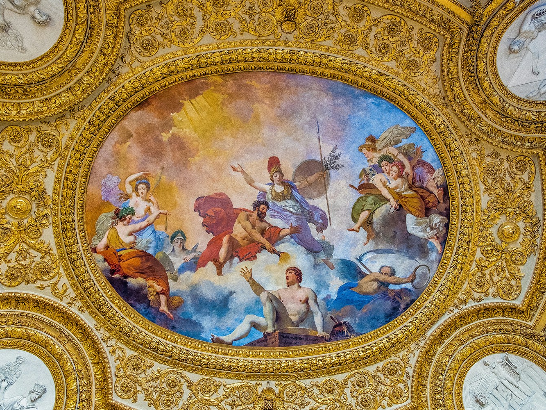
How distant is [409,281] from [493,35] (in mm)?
5686

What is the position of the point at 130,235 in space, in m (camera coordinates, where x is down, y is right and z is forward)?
(0.72, -3.34, 11.88)

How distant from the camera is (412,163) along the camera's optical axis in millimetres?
11904

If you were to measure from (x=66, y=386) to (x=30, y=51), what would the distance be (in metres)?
6.86

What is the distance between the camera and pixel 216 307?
12212mm

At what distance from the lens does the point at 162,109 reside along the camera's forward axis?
11419 millimetres

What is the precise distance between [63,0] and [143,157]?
3.66m

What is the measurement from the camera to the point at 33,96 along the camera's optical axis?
10283 mm

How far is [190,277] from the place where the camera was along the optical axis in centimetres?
1223

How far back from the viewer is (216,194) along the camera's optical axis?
12392 mm

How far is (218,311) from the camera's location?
481 inches

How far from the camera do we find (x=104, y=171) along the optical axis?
1147 centimetres

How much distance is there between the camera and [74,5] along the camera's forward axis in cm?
971

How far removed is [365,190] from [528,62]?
4.35m

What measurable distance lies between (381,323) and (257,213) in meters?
3.95

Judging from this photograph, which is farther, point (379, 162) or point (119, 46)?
point (379, 162)

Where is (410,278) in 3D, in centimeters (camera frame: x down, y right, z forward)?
(174, 327, 1210)

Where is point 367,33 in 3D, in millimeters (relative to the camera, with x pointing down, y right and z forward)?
(-3598, 1989, 10687)

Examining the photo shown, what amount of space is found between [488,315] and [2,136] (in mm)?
11239
